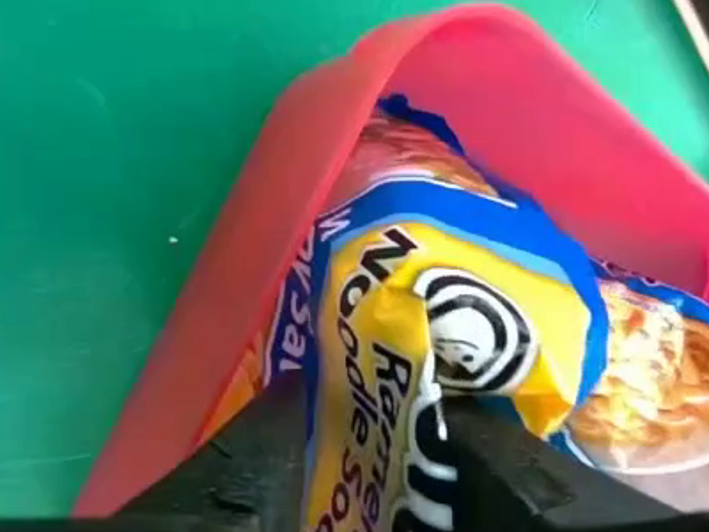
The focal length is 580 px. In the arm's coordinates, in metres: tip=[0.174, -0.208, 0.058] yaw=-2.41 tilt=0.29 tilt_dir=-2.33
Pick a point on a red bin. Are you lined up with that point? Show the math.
Red bin: at (225, 252)
Spot straight below the gripper: (286, 294)
Offset right in the picture ≈ -0.019 m
Offset up in the picture ≈ 0.020 m
Picture right, in the arm's axes = (cos(yaw), sin(yaw)) = (cos(-2.41), sin(-2.41)) = (-0.744, -0.668)
Picture up, in the arm's axes = (-sin(yaw), cos(yaw)) = (0.668, -0.744)
Move = offset right × picture right + offset up × picture up = -0.019 × (-0.744, -0.668) + 0.020 × (0.668, -0.744) = (0.027, -0.002) m
Target = tip + move = (0.174, -0.208) + (0.027, -0.002) = (0.201, -0.210) m
Distance to move = √(0.027² + (-0.002)²) = 0.027 m
Lined up (within 0.02 m)? 0.027 ≥ 0.02, so no
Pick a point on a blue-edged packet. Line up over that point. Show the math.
Blue-edged packet: at (495, 341)
Spot straight below the gripper: (286, 294)
Offset right in the picture ≈ 0.010 m
Offset up in the picture ≈ 0.020 m (measured parallel to the ground, though from here the point appears below the landing spot)
Picture right, in the arm's axes = (cos(yaw), sin(yaw)) = (cos(-2.41), sin(-2.41)) = (-0.744, -0.668)
Picture up, in the arm's axes = (-sin(yaw), cos(yaw)) = (0.668, -0.744)
Move = offset right × picture right + offset up × picture up = 0.010 × (-0.744, -0.668) + 0.020 × (0.668, -0.744) = (0.006, -0.022) m
Target = tip + move = (0.174, -0.208) + (0.006, -0.022) = (0.180, -0.230) m
Distance to move = √(0.006² + (-0.022)²) = 0.023 m
Lined up to begin with (within 0.02 m)? 0.023 ≥ 0.02, so no
